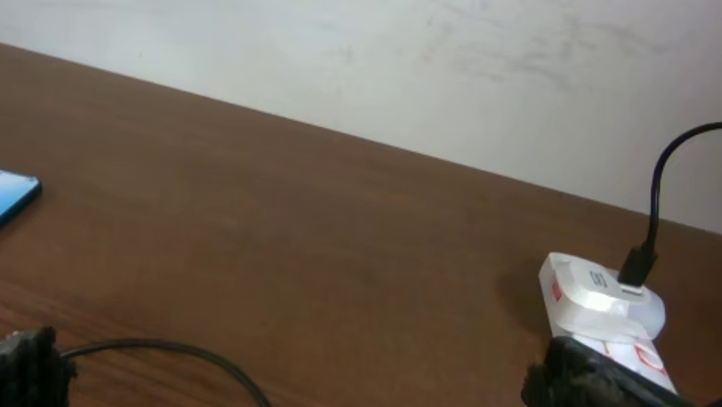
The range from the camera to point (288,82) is 62 centimeters.
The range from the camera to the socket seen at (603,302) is 36 centimeters.
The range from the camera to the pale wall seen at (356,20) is 58 centimeters.
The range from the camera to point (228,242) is 40 centimeters.
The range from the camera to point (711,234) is 64 centimeters.
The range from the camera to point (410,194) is 54 centimeters.
